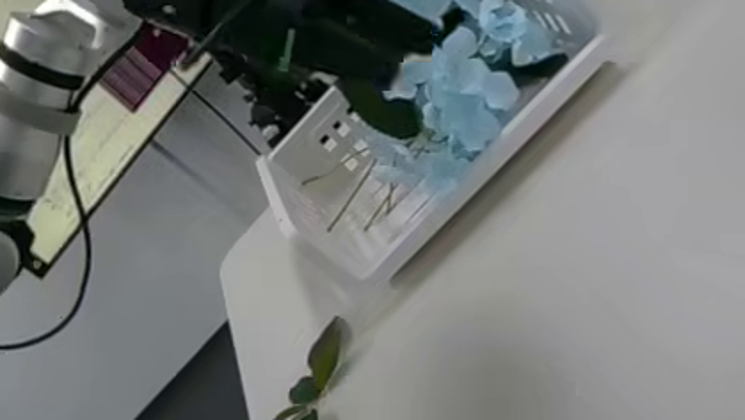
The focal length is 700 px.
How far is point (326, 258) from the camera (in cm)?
67.9
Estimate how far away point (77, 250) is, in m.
2.53
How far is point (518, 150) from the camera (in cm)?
69.5
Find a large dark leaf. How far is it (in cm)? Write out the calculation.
Location: (402, 120)
Edge pixels: (342, 91), (420, 129)
Size in the image = sqrt((420 - 342)^2 + (129 - 91)^2) = 87 px
Actual size: about 8.2 cm
Distance from the camera = focal length * actual size / size in the image = 700 * 8.2 / 87 = 66.0 cm
